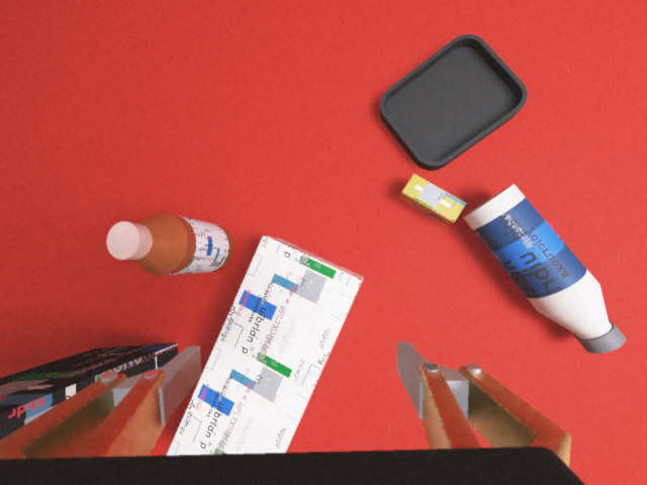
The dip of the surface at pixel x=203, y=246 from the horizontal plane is 90 deg.
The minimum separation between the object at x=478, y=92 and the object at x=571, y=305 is 2.1 in.
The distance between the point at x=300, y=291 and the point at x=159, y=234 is 5.2 in.
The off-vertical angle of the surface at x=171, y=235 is 32 deg.
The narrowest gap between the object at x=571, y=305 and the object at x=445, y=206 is 0.2 in.
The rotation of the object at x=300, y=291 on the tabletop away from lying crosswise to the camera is 66 deg.
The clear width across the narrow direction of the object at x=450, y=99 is 3.6 in.
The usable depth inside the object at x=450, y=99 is 0.5 in.
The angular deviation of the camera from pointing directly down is 11 deg.
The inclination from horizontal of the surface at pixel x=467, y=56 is 0 deg.
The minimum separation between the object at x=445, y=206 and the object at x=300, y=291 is 3.7 in.
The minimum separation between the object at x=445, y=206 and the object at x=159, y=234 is 7.8 in.
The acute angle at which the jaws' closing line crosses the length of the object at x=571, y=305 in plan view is 57 deg.
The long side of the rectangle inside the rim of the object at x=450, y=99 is 4.5 in.
